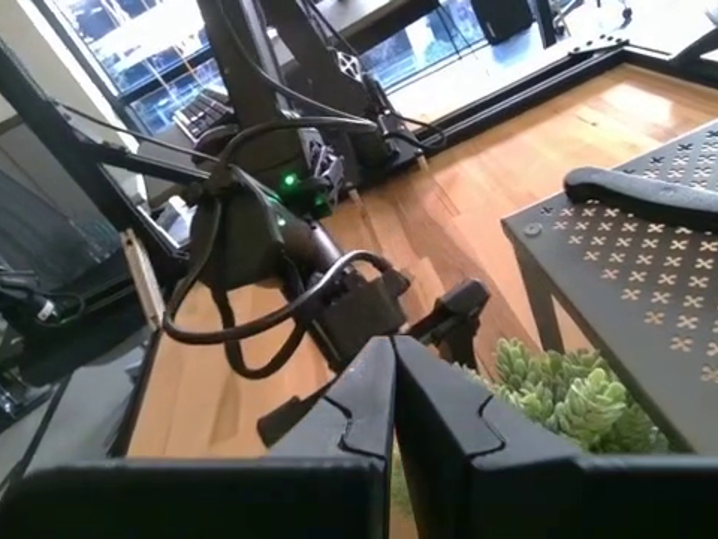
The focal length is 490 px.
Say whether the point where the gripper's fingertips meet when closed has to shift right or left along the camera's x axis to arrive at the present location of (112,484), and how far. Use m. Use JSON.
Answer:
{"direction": "left", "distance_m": 0.026}

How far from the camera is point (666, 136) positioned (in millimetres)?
506

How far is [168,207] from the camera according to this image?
833 mm

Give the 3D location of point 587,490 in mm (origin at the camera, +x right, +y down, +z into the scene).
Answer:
(17, 16, 36)

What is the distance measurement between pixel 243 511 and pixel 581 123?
66.0cm

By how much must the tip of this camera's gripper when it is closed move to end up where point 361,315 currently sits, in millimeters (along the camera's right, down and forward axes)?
(-8, 8, 177)

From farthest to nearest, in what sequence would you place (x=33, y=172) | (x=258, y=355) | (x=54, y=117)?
(x=33, y=172)
(x=54, y=117)
(x=258, y=355)

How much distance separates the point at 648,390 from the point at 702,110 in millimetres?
479

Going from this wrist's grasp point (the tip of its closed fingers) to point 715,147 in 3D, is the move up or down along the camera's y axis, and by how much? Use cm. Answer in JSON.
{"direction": "up", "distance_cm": 8.3}

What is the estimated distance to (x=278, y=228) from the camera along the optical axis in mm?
299

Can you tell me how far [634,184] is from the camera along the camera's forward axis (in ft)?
0.802

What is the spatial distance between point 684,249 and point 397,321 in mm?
149

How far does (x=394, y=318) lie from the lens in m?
0.292

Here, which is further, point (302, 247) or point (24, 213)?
point (24, 213)

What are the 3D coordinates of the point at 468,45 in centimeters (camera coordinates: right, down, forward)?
(75.7, -154.4, 334.9)

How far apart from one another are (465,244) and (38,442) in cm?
242.5

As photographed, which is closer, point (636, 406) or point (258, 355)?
point (636, 406)

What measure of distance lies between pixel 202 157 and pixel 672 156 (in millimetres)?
833

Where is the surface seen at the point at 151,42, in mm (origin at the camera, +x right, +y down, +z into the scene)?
(-1411, -1541, 3260)

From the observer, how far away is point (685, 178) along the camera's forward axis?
247 millimetres

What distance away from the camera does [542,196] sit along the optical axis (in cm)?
51.9

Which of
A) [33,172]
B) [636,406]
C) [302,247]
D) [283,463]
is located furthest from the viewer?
[33,172]

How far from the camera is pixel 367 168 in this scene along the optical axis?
0.710 m

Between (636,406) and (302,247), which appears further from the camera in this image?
(302,247)

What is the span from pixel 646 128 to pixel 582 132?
0.226 feet

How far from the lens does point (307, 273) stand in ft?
1.105

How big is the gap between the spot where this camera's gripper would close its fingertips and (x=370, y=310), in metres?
0.178
